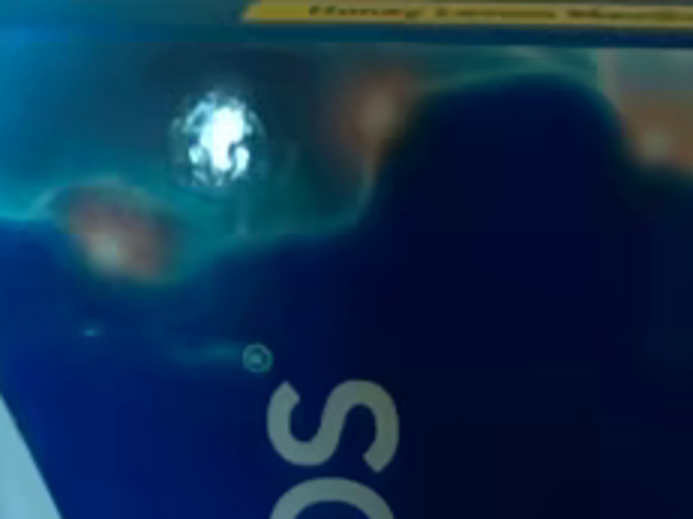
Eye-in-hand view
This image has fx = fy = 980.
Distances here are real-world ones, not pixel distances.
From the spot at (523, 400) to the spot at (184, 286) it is 2cm.
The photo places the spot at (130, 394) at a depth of 6cm.
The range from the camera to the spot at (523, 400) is 5cm.
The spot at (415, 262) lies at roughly 5cm from the camera.
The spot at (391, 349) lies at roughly 5cm from the camera.
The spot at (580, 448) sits 6cm from the camera.
